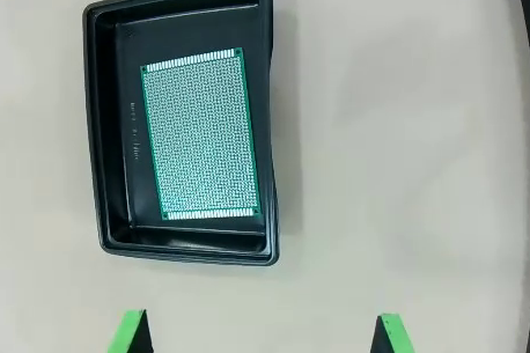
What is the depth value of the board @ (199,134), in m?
0.30 m
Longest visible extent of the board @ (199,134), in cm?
12 cm
